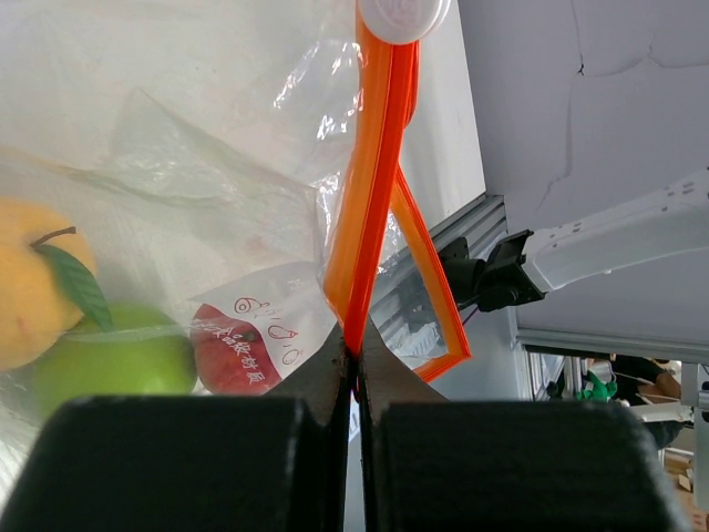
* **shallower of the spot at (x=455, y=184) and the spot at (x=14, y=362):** The spot at (x=14, y=362).
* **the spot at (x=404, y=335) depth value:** 548 mm.
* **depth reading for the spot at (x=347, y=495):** 77 mm.
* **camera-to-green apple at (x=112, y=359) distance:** 231 mm.
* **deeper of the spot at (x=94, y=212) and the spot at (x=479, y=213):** The spot at (x=479, y=213).
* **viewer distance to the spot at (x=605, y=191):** 726 mm.
